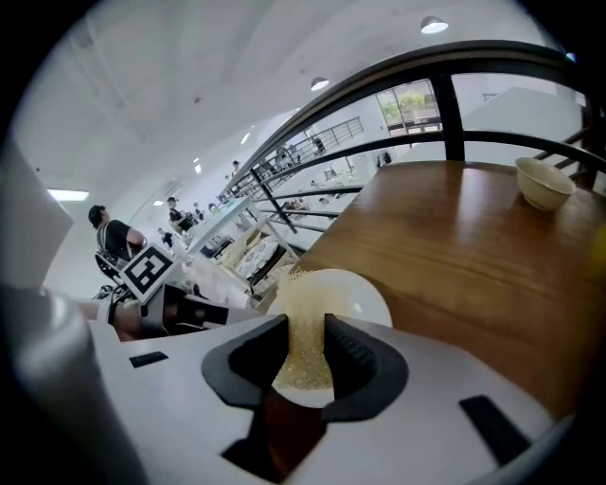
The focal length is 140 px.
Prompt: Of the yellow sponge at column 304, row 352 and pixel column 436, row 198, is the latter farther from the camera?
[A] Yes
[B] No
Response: [A] Yes

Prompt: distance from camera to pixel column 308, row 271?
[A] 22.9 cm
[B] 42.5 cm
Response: [A] 22.9 cm

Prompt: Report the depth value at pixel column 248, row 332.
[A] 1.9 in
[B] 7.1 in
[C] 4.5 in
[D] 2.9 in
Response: [D] 2.9 in

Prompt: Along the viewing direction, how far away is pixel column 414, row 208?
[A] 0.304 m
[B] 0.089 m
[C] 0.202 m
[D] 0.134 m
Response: [C] 0.202 m

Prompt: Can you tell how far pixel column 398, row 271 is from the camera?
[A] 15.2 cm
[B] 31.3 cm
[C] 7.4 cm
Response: [A] 15.2 cm

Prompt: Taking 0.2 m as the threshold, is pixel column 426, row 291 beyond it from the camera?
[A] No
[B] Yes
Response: [A] No

